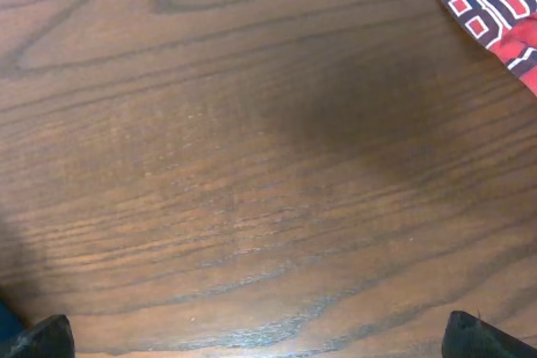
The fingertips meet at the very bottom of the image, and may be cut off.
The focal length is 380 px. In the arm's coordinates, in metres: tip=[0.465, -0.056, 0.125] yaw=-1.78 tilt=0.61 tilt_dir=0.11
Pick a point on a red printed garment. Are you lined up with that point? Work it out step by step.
Red printed garment: at (525, 29)
Going straight down, the gripper lands at: (304, 299)
Offset right in the picture ≈ 0.120 m
Offset up in the picture ≈ 0.144 m
Picture right, in the arm's axes = (cos(yaw), sin(yaw)) = (cos(-1.78), sin(-1.78)) = (-0.208, -0.978)
Picture up, in the arm's axes = (-sin(yaw), cos(yaw)) = (0.978, -0.208)
Move = offset right · picture right + offset up · picture up = 0.120 · (-0.208, -0.978) + 0.144 · (0.978, -0.208) = (0.116, -0.147) m
New position = tip + move = (0.465, -0.056) + (0.116, -0.147) = (0.581, -0.203) m
Length of the move = √(0.116² + (-0.147)²) = 0.187 m
Lined up (within 0.02 m)? 0.187 ≥ 0.02, so no
